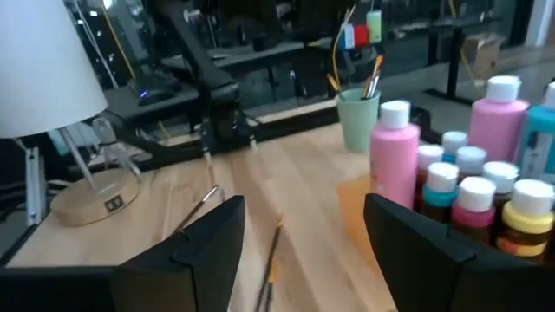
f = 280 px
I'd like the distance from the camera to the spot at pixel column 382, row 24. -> That's 2262 mm.
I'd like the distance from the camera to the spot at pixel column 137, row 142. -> That's 597 mm.
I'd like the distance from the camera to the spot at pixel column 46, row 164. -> That's 562 mm.
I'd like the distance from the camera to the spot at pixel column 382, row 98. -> That's 3421 mm.
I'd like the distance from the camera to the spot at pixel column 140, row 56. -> That's 3194 mm.
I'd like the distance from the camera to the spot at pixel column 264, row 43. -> That's 1099 mm.
